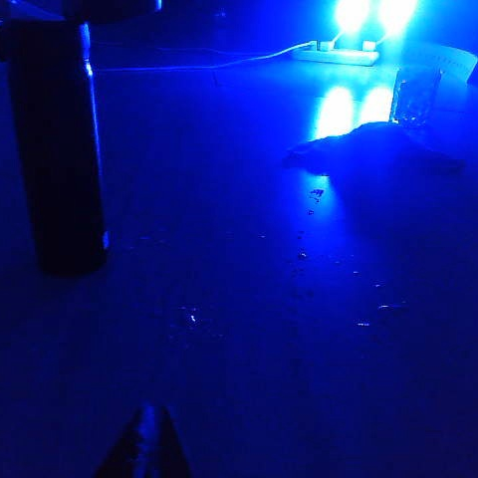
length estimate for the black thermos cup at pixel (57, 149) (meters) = 0.205
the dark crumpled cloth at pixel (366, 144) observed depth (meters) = 0.704
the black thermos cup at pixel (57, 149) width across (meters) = 0.061
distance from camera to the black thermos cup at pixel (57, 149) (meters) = 0.350
